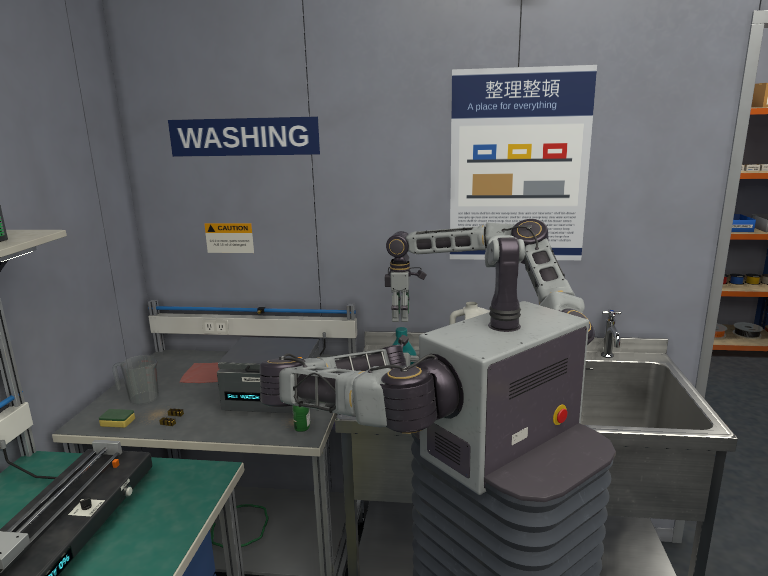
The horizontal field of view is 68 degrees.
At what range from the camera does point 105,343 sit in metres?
2.18

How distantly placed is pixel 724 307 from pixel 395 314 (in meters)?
3.94

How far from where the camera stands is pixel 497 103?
2.06 m

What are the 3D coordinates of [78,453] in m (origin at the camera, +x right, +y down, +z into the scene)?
(-0.940, 0.509, 1.755)

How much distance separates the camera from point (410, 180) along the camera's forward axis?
2.18 meters

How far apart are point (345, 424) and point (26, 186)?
124.0 cm

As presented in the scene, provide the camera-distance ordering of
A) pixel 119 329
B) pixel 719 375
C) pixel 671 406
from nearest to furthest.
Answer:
pixel 671 406 < pixel 119 329 < pixel 719 375

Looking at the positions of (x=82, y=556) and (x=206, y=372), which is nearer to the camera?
(x=82, y=556)

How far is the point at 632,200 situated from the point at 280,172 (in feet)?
4.37

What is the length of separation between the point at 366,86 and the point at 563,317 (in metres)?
1.25

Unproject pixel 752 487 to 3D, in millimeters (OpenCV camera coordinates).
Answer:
(1836, 994, 2843)

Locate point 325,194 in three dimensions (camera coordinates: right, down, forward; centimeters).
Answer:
(-22.9, -36.7, 223.7)

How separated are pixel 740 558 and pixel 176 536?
2308mm

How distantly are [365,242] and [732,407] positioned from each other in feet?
9.14

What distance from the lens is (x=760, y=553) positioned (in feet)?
7.96

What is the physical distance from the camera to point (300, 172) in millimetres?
2224

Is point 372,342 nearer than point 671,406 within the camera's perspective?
No

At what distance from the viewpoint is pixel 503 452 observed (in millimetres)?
1154

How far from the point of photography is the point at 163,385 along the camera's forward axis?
218.5 centimetres

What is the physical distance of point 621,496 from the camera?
1.78 metres

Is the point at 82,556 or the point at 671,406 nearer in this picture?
the point at 82,556

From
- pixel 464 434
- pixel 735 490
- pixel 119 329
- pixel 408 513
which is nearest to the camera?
pixel 464 434

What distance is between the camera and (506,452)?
116.1 centimetres
